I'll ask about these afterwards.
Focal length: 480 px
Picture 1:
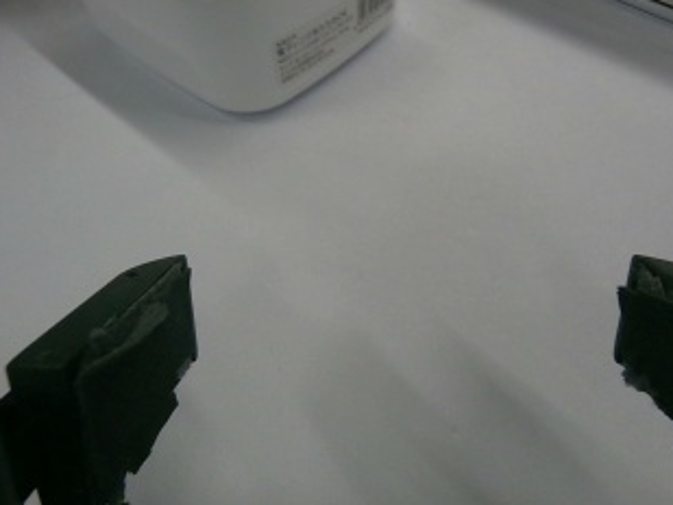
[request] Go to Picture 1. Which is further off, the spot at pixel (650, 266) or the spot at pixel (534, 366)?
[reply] The spot at pixel (534, 366) is the more distant one.
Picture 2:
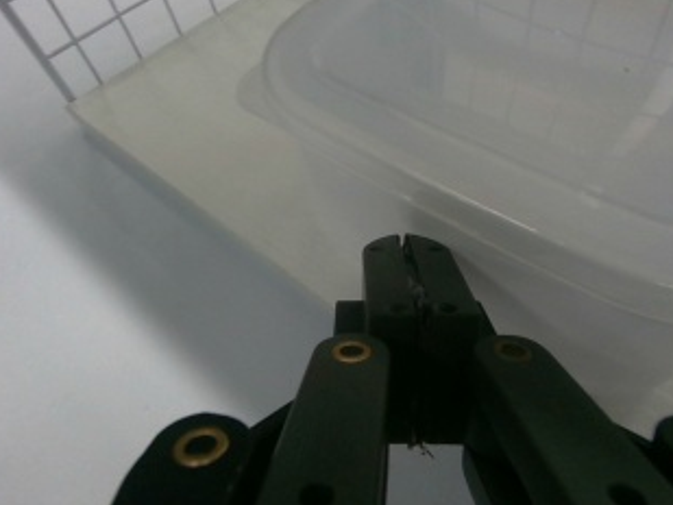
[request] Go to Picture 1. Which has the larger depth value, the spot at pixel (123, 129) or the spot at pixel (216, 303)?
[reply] That's the spot at pixel (123, 129).
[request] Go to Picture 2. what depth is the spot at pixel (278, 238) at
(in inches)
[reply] About 6.6 inches.
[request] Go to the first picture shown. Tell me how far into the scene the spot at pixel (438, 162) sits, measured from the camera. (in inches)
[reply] Maybe 6.8 inches.
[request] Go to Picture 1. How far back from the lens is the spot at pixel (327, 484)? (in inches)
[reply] Maybe 4.7 inches.
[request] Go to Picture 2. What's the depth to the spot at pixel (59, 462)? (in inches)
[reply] I'd say 5.8 inches.
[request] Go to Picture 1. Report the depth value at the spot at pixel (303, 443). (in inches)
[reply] It's 4.9 inches away.
